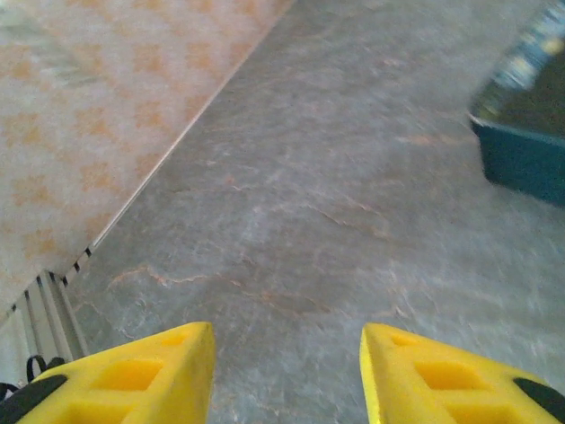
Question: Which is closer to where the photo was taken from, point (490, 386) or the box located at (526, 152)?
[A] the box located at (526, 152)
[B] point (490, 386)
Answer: [B]

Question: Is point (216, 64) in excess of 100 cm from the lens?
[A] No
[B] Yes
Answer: [A]

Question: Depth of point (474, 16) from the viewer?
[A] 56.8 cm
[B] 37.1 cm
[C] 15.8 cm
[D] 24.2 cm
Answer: [B]

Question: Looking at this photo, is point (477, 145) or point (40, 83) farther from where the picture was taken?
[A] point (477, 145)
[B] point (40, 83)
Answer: [B]

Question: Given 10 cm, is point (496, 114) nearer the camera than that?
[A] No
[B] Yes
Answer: [A]

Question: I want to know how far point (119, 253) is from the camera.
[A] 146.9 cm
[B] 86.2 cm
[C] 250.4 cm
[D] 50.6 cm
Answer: [D]

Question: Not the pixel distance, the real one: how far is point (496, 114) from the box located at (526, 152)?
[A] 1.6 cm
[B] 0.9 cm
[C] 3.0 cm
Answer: [C]

